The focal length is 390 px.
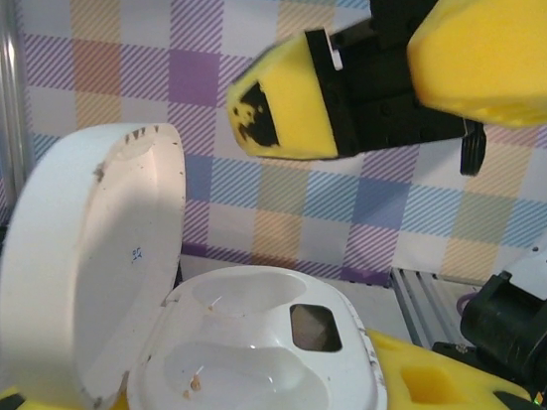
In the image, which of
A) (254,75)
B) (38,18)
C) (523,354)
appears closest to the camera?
(254,75)

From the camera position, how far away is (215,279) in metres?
0.085

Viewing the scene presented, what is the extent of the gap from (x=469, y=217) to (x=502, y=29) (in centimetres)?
67.8

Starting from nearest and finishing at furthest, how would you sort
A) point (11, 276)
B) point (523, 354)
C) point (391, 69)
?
point (11, 276)
point (391, 69)
point (523, 354)

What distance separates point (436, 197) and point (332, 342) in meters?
0.683

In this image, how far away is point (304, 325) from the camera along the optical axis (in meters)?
0.069

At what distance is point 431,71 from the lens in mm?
90

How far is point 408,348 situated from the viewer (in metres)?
0.074

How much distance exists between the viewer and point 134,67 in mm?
662

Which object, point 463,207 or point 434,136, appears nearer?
point 434,136

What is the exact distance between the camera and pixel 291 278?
8.7 centimetres

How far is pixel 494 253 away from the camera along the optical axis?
2.340 feet

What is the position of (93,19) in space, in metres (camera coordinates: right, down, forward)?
(-0.304, -0.315, 0.640)

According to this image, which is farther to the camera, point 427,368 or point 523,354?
point 523,354

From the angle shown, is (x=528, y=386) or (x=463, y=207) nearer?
(x=528, y=386)

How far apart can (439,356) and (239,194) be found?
0.656 m

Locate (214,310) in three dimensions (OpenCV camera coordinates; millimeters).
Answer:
(-12, 21, 77)

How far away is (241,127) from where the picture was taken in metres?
0.142

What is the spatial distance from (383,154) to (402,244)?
0.173 metres

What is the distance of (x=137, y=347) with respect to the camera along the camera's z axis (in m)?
0.060

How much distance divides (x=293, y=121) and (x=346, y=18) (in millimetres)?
531

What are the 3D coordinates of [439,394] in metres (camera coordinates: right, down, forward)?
(0.028, 0.032, 0.067)

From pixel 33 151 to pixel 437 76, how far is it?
0.815 metres
